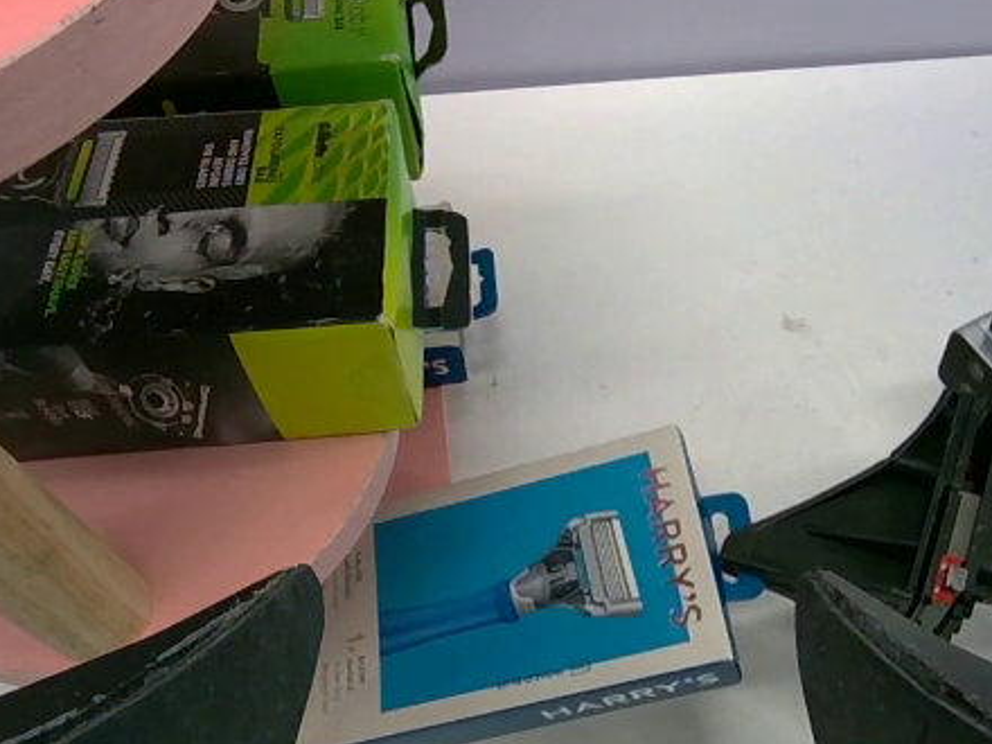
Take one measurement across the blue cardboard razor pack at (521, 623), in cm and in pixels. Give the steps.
Physical size ≈ 11.2 cm
Opposite edges: (488, 476), (544, 724)
Size in pixels = √((544 - 488)² + (724 - 476)²) = 254 px
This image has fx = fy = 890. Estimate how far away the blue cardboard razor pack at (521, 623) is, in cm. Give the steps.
Distance from the camera = focal length · physical size / size in pixels = 890 · 11.2 / 254 = 39.2 cm
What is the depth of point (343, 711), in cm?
35.5
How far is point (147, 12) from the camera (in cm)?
14.2
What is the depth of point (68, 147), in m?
0.278
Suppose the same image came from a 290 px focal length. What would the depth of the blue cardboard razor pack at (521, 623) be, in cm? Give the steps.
Distance from the camera = focal length · physical size / size in pixels = 290 · 11.2 / 254 = 12.8 cm
